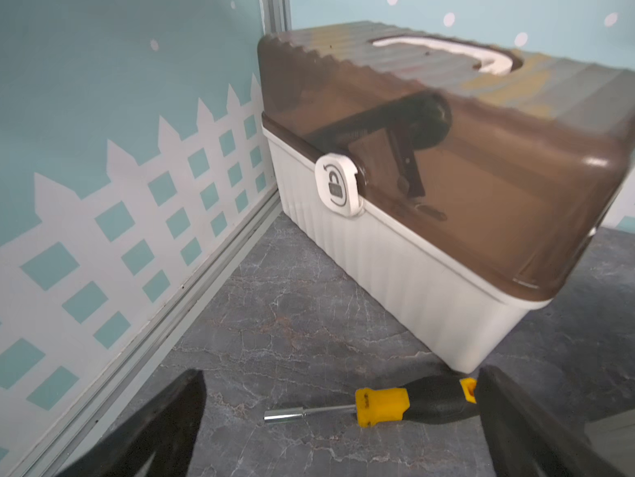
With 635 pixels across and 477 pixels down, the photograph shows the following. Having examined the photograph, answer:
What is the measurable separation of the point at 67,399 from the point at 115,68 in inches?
11.99

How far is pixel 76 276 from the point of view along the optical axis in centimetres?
26.5

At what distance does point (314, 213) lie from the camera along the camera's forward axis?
36.4 cm

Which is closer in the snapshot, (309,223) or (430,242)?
(430,242)

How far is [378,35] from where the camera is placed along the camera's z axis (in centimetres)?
26.8

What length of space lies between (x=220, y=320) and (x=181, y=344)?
0.05m

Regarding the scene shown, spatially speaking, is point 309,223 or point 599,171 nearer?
point 599,171

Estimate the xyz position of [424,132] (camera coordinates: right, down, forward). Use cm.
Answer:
(6.6, -6.0, 16.0)

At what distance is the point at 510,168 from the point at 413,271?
11.1 cm

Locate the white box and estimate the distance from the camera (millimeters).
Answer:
[411, 281], 237 millimeters

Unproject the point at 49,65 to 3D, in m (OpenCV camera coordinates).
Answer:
(-0.202, -0.123, 0.222)

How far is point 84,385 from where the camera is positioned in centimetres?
31.1

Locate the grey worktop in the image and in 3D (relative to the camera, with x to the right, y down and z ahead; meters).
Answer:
(283,315), at (-0.040, 0.087, 0.340)

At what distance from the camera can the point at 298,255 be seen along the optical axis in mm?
398

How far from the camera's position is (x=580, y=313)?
0.30m

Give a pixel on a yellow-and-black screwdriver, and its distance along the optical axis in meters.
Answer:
[411,402], 0.219 meters

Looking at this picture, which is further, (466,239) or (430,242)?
(430,242)

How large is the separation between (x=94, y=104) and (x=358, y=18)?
1.177 feet

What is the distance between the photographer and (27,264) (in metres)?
0.23

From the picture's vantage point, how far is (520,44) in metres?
0.33
